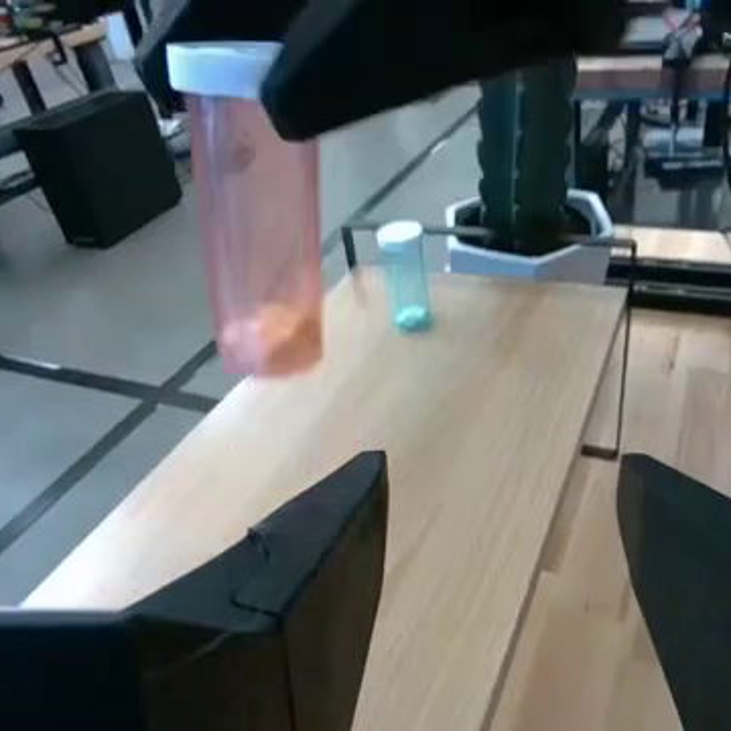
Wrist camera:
[request] Is the claim 'the white cap at pixel [222, 61] is nearer the camera than the blue bottle at pixel [399, 236]' false?
[reply] no
[request] Quick one, camera's view: which side of the white cap at pixel [222, 61] is farther from the gripper, right or left?
[reply] left
